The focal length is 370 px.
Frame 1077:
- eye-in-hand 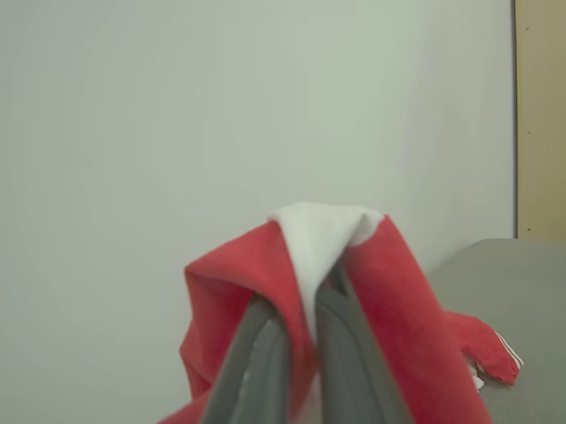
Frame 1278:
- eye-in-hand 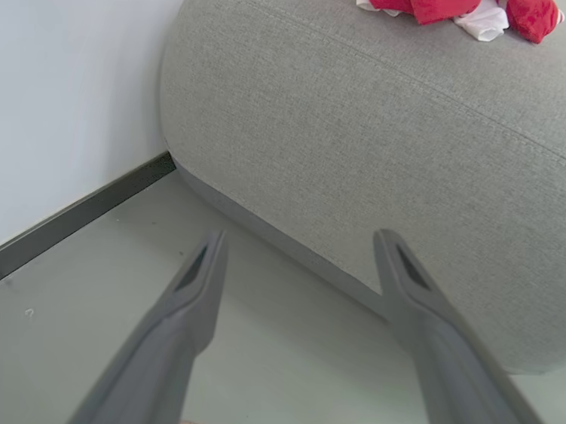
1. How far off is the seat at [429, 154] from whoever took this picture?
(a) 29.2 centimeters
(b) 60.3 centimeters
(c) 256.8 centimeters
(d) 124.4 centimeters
a
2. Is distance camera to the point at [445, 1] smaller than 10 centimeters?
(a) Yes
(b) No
b
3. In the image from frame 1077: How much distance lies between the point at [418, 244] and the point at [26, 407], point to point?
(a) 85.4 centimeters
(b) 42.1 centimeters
a
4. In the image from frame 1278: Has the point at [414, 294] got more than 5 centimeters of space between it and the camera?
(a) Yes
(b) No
a
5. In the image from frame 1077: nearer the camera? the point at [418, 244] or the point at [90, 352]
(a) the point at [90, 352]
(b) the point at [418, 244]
a
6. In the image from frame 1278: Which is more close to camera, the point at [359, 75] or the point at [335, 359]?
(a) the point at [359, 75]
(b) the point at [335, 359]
a
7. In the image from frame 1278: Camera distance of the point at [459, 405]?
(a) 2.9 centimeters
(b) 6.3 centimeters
b
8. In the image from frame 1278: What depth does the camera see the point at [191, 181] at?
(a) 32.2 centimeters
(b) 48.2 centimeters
b
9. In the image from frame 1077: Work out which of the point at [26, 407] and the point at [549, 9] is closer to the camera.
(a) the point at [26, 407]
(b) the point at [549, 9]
a
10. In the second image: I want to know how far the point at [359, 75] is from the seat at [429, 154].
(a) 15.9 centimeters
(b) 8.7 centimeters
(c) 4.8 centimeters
b
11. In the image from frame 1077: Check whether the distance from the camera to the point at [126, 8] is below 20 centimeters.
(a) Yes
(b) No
b
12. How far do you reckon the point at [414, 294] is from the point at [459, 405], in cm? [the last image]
2.5 centimeters
